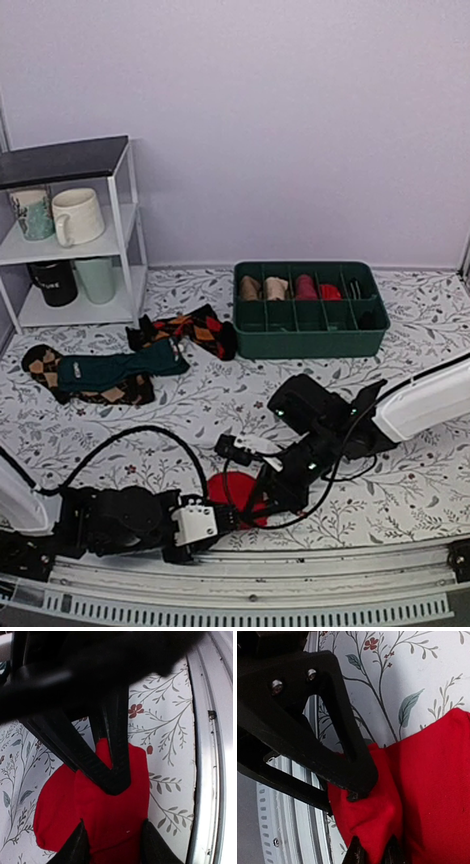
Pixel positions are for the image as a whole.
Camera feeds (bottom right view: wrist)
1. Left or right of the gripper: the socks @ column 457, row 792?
right
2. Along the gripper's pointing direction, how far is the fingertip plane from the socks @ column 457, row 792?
approx. 0.5 cm
